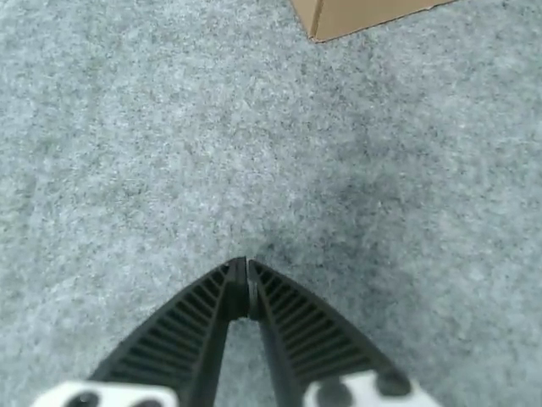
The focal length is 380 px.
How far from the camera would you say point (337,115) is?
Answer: about 18.2cm
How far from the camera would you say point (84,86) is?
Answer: about 18.0cm
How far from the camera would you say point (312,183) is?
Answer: about 17.1cm
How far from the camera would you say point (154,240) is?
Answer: about 16.0cm
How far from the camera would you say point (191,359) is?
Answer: about 8.3cm
